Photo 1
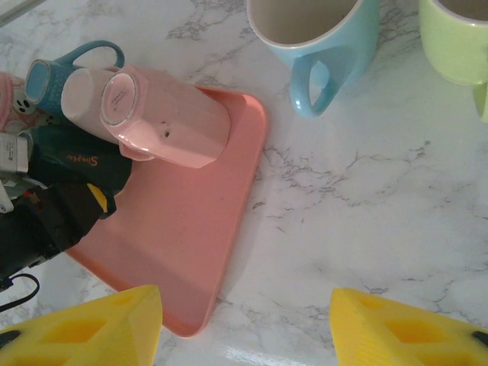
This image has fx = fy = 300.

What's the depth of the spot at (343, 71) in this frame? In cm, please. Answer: 23
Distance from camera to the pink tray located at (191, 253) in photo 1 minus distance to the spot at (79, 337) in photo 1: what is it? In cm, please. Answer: 26
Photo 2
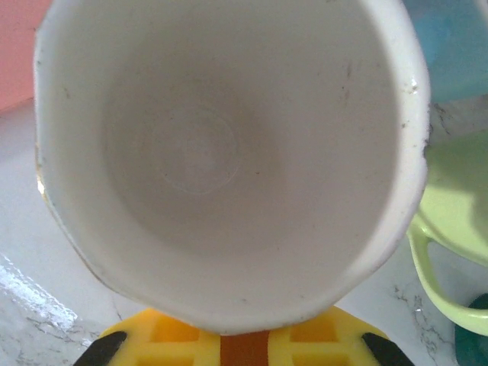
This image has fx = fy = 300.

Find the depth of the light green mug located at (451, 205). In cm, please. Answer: 15
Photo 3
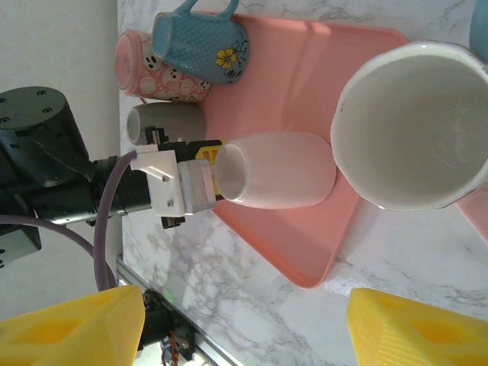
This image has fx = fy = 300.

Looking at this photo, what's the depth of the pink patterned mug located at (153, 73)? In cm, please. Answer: 39
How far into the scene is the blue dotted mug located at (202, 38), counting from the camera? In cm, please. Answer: 34
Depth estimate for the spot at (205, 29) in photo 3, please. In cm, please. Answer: 35
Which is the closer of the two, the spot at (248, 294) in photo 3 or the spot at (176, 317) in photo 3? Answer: spot at (248, 294) in photo 3
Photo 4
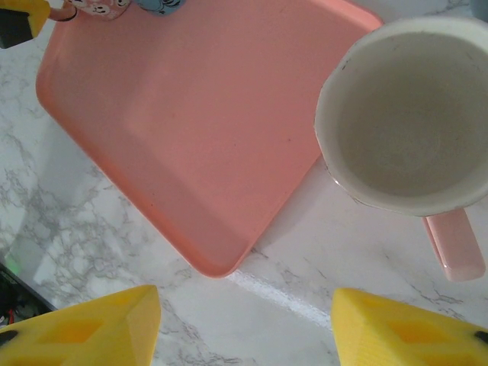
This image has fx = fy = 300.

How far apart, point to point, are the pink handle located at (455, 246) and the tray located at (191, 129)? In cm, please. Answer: 25
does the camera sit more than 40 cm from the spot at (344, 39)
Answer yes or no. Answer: No
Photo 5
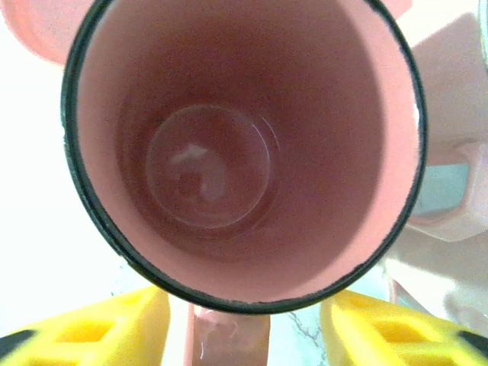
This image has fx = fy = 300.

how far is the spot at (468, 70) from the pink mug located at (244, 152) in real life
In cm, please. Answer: 11
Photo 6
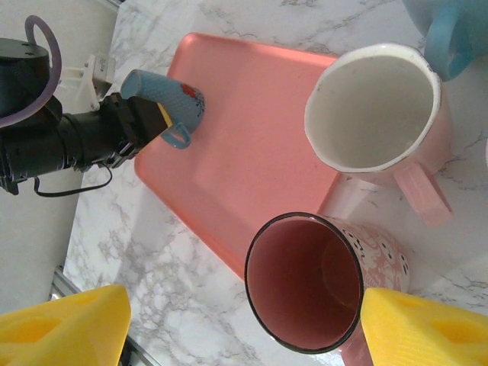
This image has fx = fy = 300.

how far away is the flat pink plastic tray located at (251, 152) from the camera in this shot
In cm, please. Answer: 39
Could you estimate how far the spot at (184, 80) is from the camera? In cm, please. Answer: 51
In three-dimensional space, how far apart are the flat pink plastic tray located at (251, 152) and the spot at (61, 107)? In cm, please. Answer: 21
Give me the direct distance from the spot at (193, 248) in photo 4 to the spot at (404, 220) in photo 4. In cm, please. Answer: 20
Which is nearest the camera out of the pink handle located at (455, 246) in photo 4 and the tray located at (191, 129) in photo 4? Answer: pink handle
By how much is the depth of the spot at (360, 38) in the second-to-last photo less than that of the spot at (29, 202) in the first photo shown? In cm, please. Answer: 19
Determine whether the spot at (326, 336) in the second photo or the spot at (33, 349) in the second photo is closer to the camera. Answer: spot at (326, 336) in the second photo
